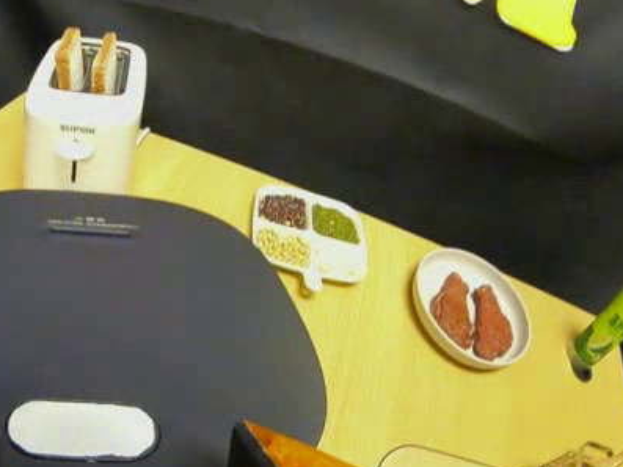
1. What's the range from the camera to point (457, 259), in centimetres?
69.2
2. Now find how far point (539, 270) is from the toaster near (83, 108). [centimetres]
89.0
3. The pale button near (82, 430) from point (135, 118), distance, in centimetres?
35.8
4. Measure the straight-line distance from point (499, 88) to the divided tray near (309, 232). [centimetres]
40.4
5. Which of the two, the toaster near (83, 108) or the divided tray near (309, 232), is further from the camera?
divided tray
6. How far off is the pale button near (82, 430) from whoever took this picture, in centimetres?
15.1
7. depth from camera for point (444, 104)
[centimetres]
73.8
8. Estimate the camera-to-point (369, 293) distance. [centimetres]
59.3
